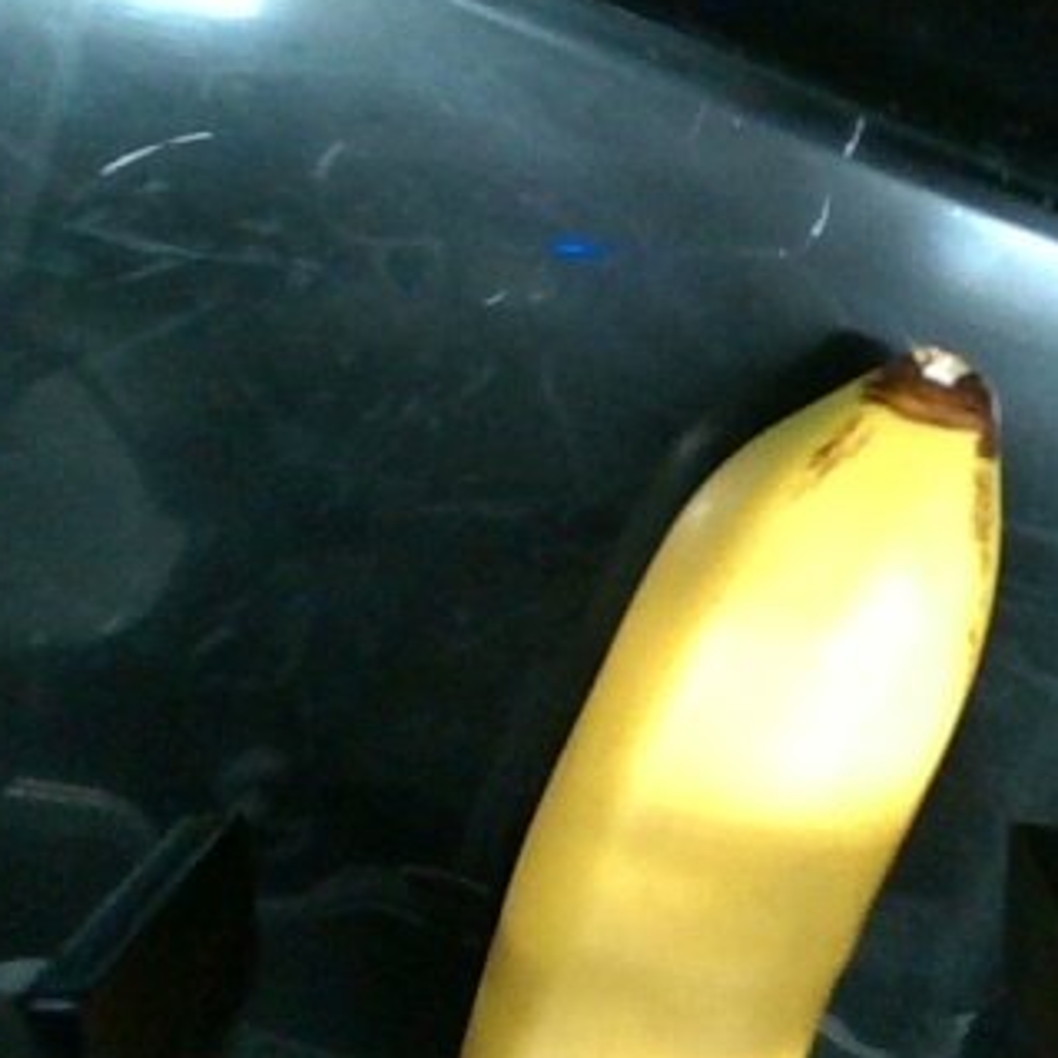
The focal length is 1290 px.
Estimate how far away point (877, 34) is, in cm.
12.4
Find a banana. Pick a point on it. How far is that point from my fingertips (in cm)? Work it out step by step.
Where the fingertips would meet: pixel (629, 904), depth ≈ 16.4 cm
Banana: pixel (761, 734), depth ≈ 11.9 cm
Ahead = object depth − fingertip depth = 11.9 − 16.4 = -4.5 cm
Right of the fingertips ≈ 1.5 cm
Down from the fingertips ≈ -3.3 cm
Total distance = √(ahead² + right² + down²) = √((-4.5)² + 1.5² + (-3.3)²) = 5.8 cm
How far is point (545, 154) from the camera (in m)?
0.148
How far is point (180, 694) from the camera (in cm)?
15.6
